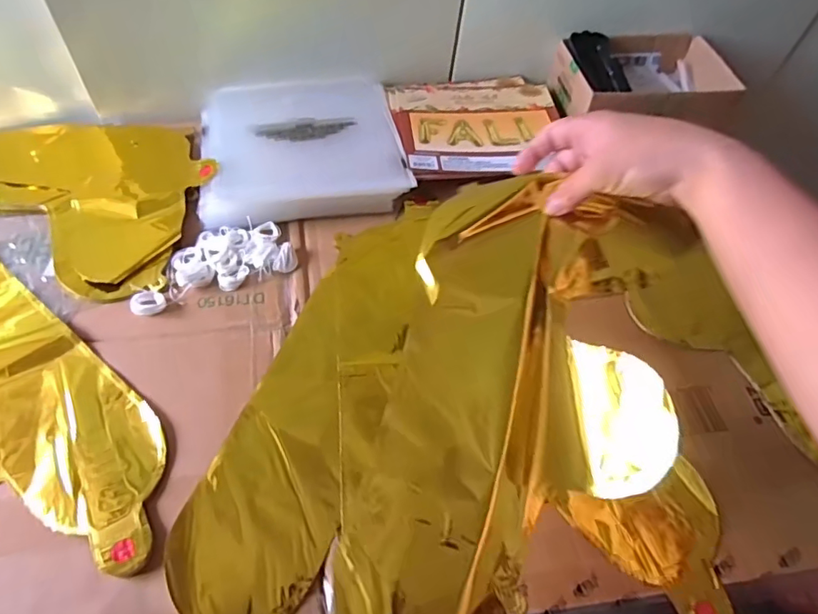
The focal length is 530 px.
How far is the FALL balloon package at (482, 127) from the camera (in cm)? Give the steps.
Endpoints: (396, 130), (558, 117)
Actual span: about 19.5 cm
Span in pixels = sqrt((558 - 396)^2 + (130 - 117)^2) = 163 px
Depth = focal length * actual span / span in pixels = 530 * 19.5 / 163 = 63.4 cm
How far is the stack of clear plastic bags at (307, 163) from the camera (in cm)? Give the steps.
Endpoints: (199, 197), (415, 178)
Actual span: about 25.4 cm
Span in pixels = sqrt((415 - 199)^2 + (197 - 178)^2) = 217 px
Depth = focal length * actual span / span in pixels = 530 * 25.4 / 217 = 62.0 cm
